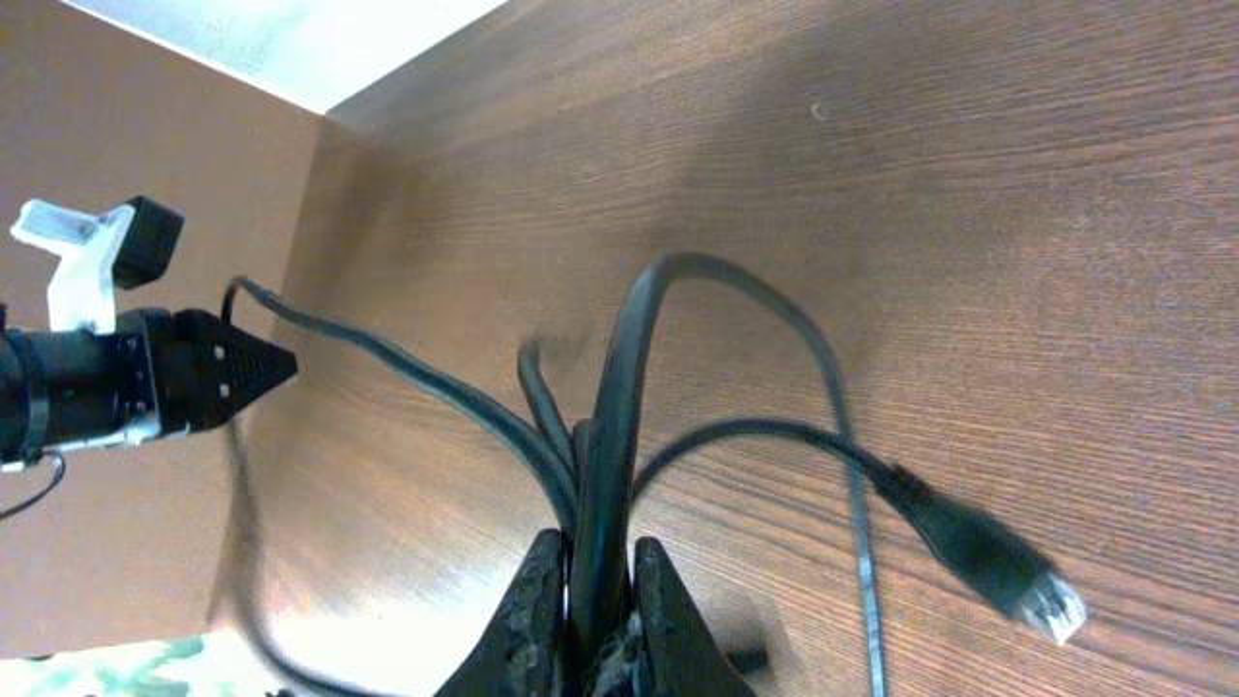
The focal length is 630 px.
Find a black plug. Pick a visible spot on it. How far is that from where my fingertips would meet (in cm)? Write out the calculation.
Where the fingertips would meet: pixel (612, 576), depth: about 9.5 cm
Black plug: pixel (988, 554), depth: about 23.7 cm
Forward = object depth - fingertip depth = 23.7 - 9.5 = 14.2 cm
Right of the fingertips: about 14.2 cm
Down from the fingertips: about 4.5 cm
Distance = sqrt(forward^2 + right^2 + down^2) = sqrt(14.2^2 + 14.2^2 + 4.5^2) = 20.6 cm
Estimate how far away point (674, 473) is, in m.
0.354
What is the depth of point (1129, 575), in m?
0.207
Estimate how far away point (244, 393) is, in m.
0.364
